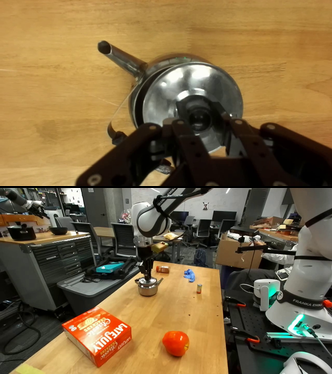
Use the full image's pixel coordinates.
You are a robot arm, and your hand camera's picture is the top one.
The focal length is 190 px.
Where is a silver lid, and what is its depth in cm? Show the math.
Pixel: (166, 90)
Edge pixels: (145, 96), (238, 88)
Apparent size = √((238 - 145)² + (96 - 88)²) = 93 px
Real size ≈ 8.7 cm
Depth = focal length × real size / apparent size = 190 × 8.7 / 93 = 17.8 cm
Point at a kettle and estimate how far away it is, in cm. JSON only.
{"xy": [124, 61], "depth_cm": 18.3}
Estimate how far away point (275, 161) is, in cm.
8.4
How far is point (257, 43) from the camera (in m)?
0.243
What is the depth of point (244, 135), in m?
0.106
